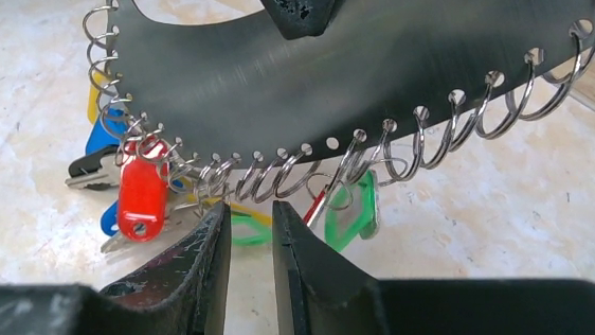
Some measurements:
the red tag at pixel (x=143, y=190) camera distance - 18.1 cm
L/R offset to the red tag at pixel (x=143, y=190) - left by 4.9 cm
